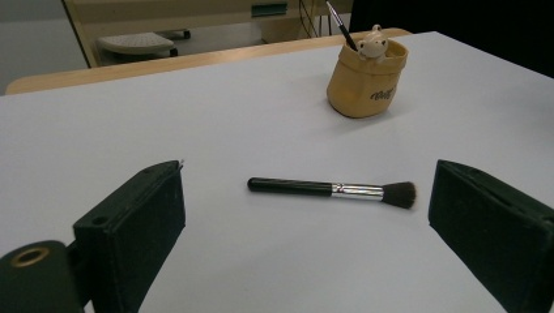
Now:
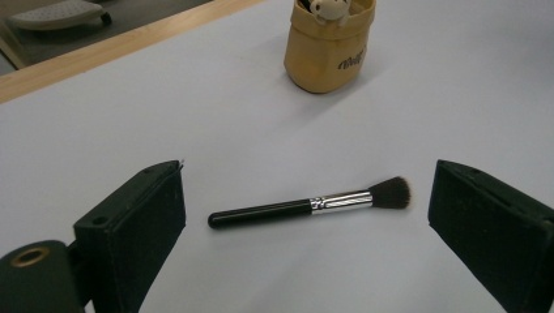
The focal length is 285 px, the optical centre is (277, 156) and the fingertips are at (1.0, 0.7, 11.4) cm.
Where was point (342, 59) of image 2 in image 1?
[375, 91]
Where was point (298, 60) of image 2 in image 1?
[339, 88]
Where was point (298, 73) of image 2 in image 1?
[336, 98]
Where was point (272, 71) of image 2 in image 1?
[315, 95]
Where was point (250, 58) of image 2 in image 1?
[299, 84]
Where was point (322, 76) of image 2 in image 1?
[356, 102]
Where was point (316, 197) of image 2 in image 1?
[337, 183]
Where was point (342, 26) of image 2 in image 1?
[379, 64]
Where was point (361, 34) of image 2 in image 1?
[393, 75]
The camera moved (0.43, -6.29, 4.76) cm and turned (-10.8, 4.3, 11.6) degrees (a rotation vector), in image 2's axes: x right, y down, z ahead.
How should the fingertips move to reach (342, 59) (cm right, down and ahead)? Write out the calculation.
Same point in image 1: (375, 91)
Lens distortion: small
Corrected for the turn = (375, 91) rotated by (10.8, -4.3, -11.6) degrees = (336, 16)
Parallax in y = 16 - 59 = -43 px
Pixels from centre = 16 - 156 = -140 px
Depth = (focal length * move down - pixels from centre * move ahead) / parallax = (285 * (-6.29) - (-140) * 4.76) / (-43) = (-1792.65 - (-666.4)) / (-43) = -1126.25 / (-43) = 26.2 cm
Right of the camera ≈ 6.0 cm
Down from the camera ≈ -9.1 cm
From the fingertips = (right, down, depth) - fingertips = (6.0, -9.1, 26.2) - (1.0, 0.7, 11.4) = (5.0, -9.8, 14.8) cm
Between the fingers? no
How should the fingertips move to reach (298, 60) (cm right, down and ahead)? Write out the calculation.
Same point in image 1: (339, 88)
Lens distortion: small
Corrected for the turn = (339, 88) rotated by (10.8, -4.3, -11.6) degrees = (299, 19)
Parallax in y = 19 - 60 = -41 px
Pixels from centre = 19 - 156 = -137 px
Depth = (focal length * move down - pixels from centre * move ahead) / parallax = (285 * (-6.29) - (-137) * 4.76) / (-41) = (-1792.65 - (-652.12)) / (-41) = -1140.53 / (-41) = 27.8 cm
Right of the camera = (x - centre x) * depth / focal length = (298 - 277) * 27.8 / 285 = 2.0 cm
Down from the camera = (y - centre y) * depth / focal length = (60 - 156) * 27.8 / 285 = -9.4 cm
From the fingertips = (right, down, depth) - fingertips = (2.0, -9.4, 27.8) - (1.0, 0.7, 11.4) = (1.0, -10.1, 16.4) cm
Between the fingers? no
